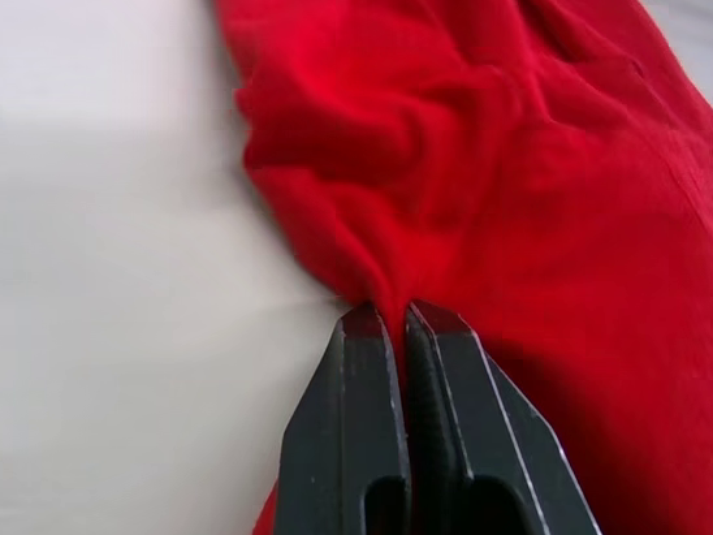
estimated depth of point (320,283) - 10.2 centimeters
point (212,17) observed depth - 13.4 centimeters
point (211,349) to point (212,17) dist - 9.1 centimeters
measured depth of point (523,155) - 12.0 centimeters
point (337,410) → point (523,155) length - 8.2 centimeters
